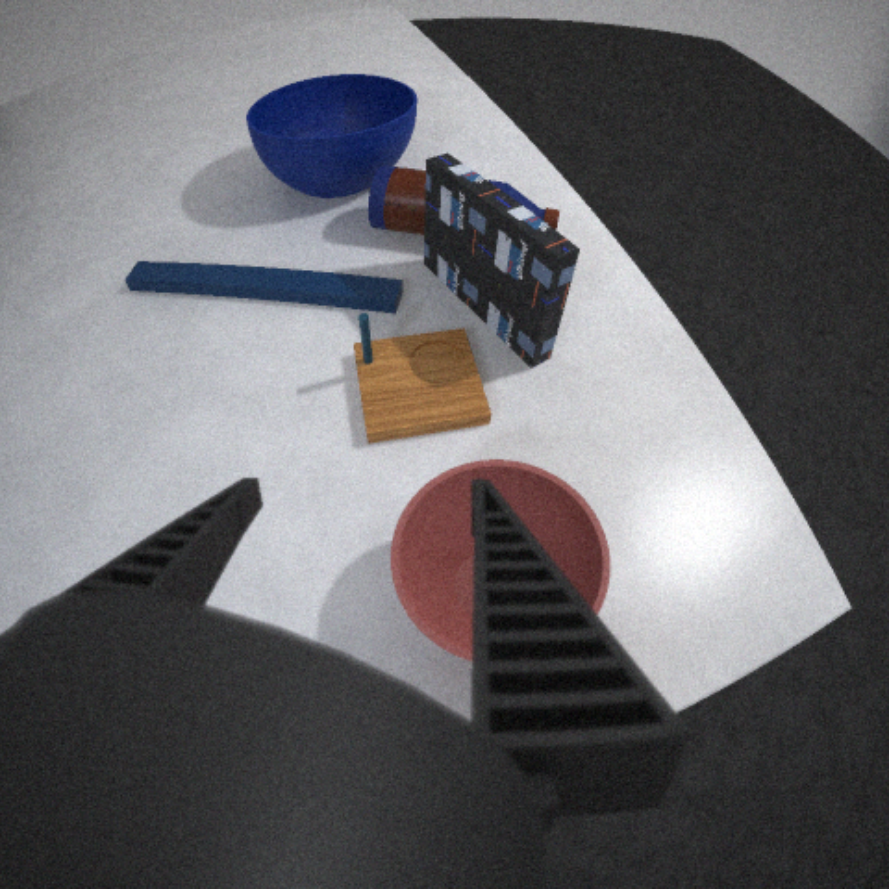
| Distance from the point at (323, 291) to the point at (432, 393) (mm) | 140 mm |
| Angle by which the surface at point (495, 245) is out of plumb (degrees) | 0 degrees |
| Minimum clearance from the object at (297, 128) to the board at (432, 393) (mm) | 199 mm |
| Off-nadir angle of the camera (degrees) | 32 degrees |
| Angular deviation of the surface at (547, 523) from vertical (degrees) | 32 degrees |
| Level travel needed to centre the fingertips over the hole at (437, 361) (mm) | 199 mm |
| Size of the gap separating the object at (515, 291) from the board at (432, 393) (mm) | 25 mm |
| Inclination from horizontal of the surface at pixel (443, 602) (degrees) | 54 degrees |
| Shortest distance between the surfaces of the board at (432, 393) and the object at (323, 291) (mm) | 38 mm |
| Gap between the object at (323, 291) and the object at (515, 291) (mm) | 36 mm |
